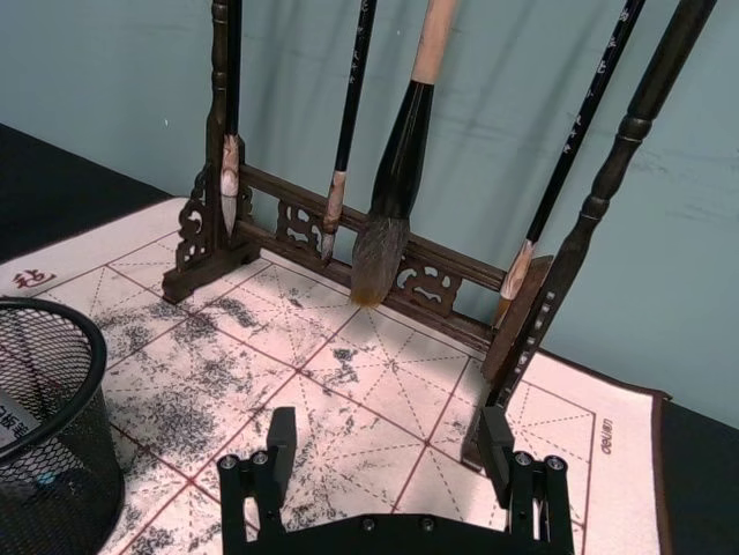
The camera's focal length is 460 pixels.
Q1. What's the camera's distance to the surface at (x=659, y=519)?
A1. The surface at (x=659, y=519) has a depth from the camera of 26.6 centimeters.

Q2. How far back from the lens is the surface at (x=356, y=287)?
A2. Relative to the camera, the surface at (x=356, y=287) sits at a depth of 28.7 centimeters.

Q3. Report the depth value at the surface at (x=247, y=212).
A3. The camera is separated from the surface at (x=247, y=212) by 36.7 centimeters.

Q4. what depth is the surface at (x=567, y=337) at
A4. The distance between the camera and the surface at (x=567, y=337) comes out to 37.7 centimeters.

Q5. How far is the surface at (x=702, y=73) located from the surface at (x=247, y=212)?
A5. The distance of the surface at (x=702, y=73) from the surface at (x=247, y=212) is about 32.3 centimeters.

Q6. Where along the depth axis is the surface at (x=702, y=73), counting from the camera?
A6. Looking through the camera, the surface at (x=702, y=73) is about 27.6 centimeters away.

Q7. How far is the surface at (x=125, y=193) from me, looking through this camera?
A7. From the viewpoint of this photo, the surface at (x=125, y=193) is 47.5 centimeters away.

